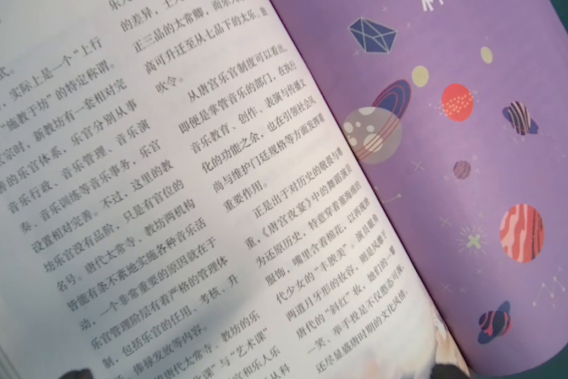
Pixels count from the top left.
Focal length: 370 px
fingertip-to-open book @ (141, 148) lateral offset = Left: 4.6 centimetres.
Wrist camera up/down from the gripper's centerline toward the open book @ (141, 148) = Up.
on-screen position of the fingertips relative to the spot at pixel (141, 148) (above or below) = Below.
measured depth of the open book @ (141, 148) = 13.8 centimetres.
